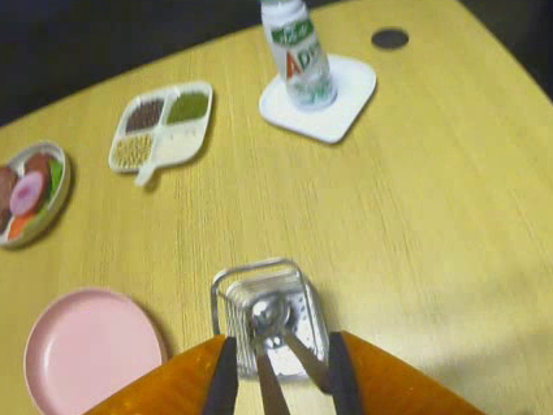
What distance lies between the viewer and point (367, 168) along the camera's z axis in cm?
47.2

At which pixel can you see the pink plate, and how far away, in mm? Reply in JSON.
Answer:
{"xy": [91, 350], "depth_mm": 425}

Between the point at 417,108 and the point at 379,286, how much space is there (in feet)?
0.881

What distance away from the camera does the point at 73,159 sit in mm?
652

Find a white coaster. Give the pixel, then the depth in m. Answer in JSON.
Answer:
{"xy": [341, 108], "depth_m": 0.527}

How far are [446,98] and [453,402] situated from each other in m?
0.488

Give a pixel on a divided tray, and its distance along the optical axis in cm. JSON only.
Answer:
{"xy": [161, 128], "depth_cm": 59.8}

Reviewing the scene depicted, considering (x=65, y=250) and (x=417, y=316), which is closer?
(x=417, y=316)

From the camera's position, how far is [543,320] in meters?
0.309

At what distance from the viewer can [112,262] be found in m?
0.501

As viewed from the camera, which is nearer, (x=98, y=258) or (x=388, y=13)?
(x=98, y=258)

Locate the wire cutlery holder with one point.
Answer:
[241, 286]

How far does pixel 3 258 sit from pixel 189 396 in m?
0.609

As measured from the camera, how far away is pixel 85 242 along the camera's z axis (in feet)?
1.749

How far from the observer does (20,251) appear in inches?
22.10

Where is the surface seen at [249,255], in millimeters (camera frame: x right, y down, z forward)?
(-29, 59, 450)

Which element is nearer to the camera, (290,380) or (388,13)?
(290,380)

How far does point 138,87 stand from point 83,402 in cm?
59.8

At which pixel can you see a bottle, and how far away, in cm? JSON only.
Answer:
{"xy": [296, 42], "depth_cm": 44.0}

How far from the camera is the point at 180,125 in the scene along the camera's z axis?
590 millimetres

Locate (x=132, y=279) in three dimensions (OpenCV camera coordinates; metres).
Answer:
(-0.169, 0.098, 0.476)

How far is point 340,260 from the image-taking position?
0.414 m

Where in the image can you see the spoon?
[268, 380]
